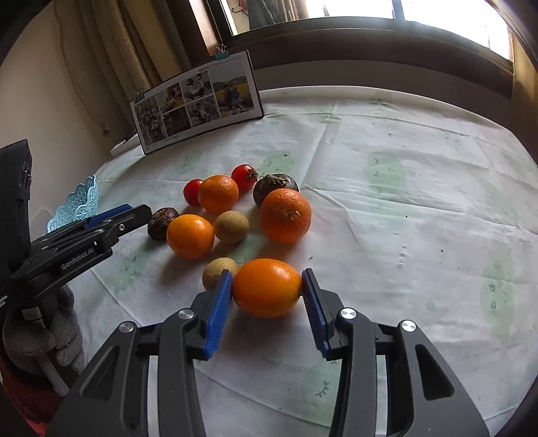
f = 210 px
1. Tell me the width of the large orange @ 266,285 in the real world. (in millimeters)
38
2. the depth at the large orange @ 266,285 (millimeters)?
106
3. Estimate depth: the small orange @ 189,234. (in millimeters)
153
